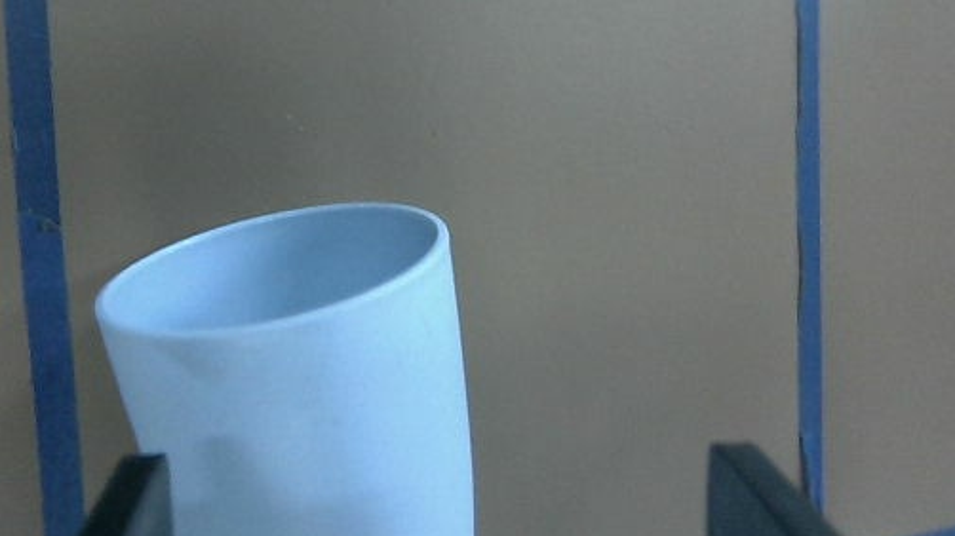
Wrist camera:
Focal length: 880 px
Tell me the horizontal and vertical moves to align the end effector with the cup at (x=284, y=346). left: 2.7 centimetres / up: 2.3 centimetres
